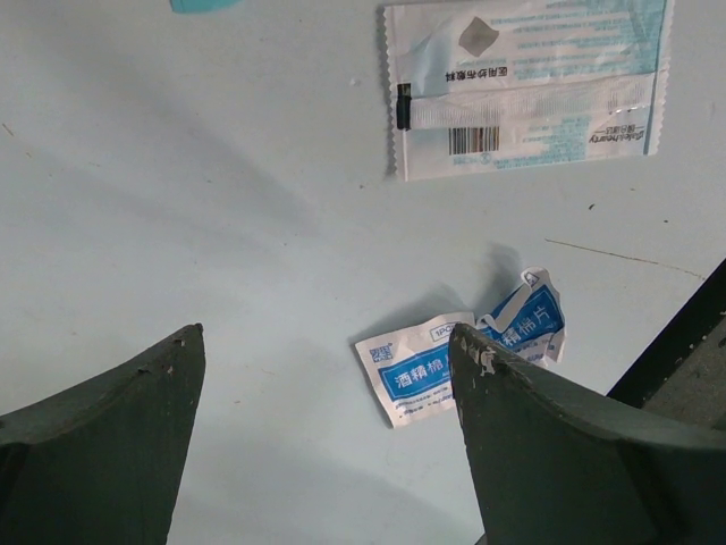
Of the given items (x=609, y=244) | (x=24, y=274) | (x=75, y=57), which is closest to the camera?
(x=75, y=57)

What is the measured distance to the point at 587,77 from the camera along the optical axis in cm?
18.3

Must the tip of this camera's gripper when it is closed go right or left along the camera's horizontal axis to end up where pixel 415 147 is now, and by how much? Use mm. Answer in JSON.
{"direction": "right", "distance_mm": 31}

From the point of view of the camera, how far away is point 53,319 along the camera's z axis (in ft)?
0.61

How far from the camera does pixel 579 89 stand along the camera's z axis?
18.4 centimetres

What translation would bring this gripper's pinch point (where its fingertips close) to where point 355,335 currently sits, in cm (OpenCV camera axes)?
(0.8, 0.7, 5.7)

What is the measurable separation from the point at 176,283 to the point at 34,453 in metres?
0.13

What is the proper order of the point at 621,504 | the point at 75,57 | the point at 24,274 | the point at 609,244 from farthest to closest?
1. the point at 609,244
2. the point at 24,274
3. the point at 75,57
4. the point at 621,504

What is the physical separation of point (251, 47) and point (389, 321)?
0.12 meters

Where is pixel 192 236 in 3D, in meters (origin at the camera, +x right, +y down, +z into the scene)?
(-0.066, -0.014, 0.184)

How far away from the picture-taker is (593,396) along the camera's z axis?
0.303ft

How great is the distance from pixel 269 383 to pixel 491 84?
0.15m

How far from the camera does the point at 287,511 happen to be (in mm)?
230

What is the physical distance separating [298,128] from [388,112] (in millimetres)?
33

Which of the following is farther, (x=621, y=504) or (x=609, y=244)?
(x=609, y=244)

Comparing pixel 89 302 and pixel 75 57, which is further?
pixel 89 302

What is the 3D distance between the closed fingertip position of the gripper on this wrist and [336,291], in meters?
0.05

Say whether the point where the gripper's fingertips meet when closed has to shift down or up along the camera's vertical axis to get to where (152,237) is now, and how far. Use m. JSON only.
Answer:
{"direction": "up", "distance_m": 0.032}

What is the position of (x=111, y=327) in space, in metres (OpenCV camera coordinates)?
(-0.102, 0.022, 0.191)

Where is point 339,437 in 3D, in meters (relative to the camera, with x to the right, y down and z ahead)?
(-0.011, 0.075, 0.220)

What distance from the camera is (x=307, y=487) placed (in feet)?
0.74

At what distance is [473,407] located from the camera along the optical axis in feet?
0.41

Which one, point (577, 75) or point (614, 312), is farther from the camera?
point (614, 312)

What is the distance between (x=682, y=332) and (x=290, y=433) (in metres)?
0.18

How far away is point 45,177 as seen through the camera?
0.557 feet

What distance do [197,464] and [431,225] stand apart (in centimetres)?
14.8

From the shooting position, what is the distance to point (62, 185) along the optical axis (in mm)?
171
